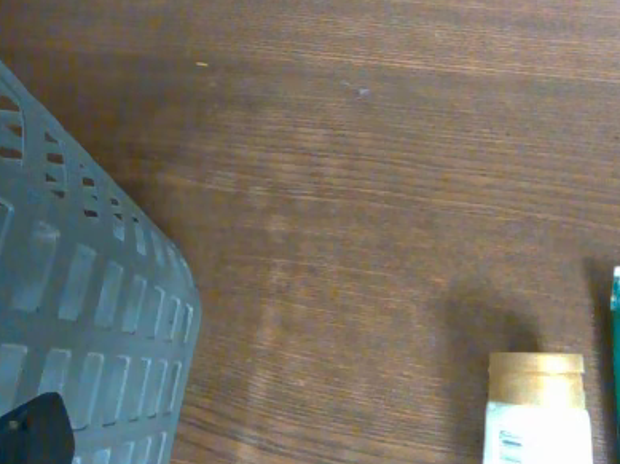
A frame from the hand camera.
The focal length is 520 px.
**Question:** How far must I push the gripper forward so the fingertips line up with the grey slotted basket at (8, 286)? Round it.
**Answer:** 5cm.

**Question:** Whether the grey slotted basket at (8, 286) is to the gripper's right.
**Answer:** No.

